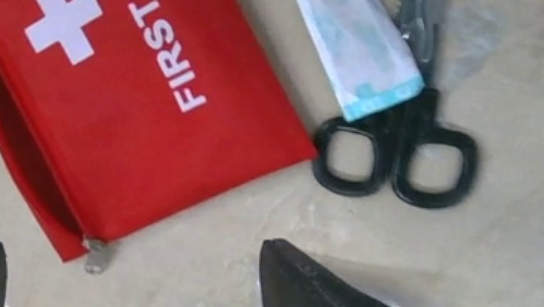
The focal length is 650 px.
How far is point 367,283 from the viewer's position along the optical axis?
293 millimetres

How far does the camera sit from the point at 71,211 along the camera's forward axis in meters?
0.290

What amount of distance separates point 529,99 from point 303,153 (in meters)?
0.085

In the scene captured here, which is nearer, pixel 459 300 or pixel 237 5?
pixel 237 5

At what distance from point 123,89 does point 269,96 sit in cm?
6.2

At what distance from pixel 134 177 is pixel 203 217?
0.039 m

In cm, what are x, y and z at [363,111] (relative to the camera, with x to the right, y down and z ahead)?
(3.4, -1.6, 27.0)

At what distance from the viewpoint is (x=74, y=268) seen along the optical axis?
317 millimetres

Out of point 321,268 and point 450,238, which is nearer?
point 321,268

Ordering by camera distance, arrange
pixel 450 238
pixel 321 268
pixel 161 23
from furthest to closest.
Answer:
pixel 450 238 > pixel 161 23 > pixel 321 268

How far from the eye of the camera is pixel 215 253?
0.302 m

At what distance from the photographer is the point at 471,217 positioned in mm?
280

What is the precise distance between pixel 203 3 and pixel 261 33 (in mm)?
30

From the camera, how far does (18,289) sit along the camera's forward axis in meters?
0.326

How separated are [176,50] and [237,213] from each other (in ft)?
0.260

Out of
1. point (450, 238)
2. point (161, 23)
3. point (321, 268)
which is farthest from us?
point (450, 238)

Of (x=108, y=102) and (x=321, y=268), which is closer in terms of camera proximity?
(x=321, y=268)

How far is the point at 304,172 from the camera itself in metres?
0.287

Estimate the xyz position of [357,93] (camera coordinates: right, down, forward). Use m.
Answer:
(0.032, -0.023, 0.269)

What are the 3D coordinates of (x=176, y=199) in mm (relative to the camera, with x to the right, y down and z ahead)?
(-43, 20, 284)

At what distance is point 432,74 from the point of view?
0.883 ft

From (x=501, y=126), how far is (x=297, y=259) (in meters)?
0.166

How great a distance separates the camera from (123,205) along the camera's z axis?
28.7cm
